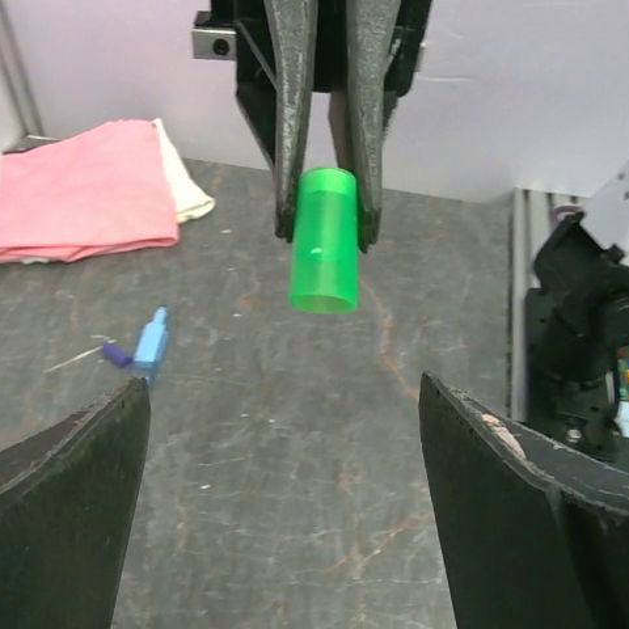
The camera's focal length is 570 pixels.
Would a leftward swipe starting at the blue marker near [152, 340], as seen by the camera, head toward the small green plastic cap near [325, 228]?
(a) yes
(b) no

b

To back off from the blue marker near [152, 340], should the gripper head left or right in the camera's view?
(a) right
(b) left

a

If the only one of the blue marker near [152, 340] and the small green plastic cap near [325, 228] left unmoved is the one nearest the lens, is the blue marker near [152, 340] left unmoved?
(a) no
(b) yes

a

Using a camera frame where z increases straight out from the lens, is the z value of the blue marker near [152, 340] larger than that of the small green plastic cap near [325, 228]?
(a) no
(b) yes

b

